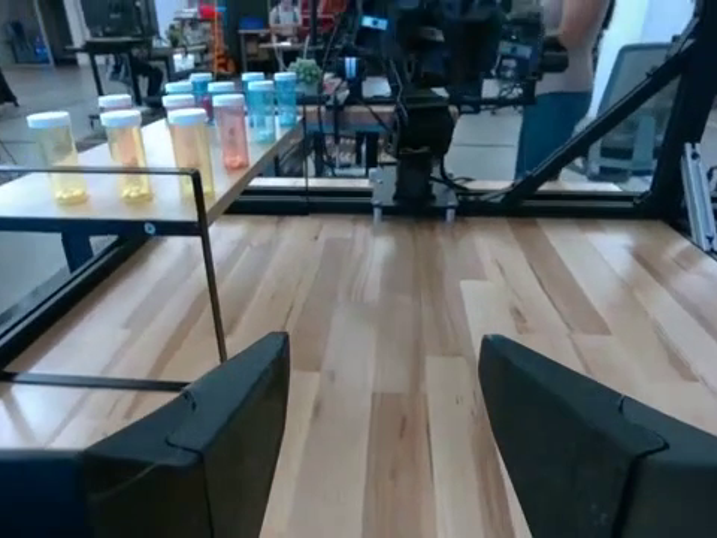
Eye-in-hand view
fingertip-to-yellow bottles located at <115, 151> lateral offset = Left: 6.9 inches
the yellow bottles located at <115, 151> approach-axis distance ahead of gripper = 9.8 inches
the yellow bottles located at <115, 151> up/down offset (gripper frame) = Up: 0.8 inches
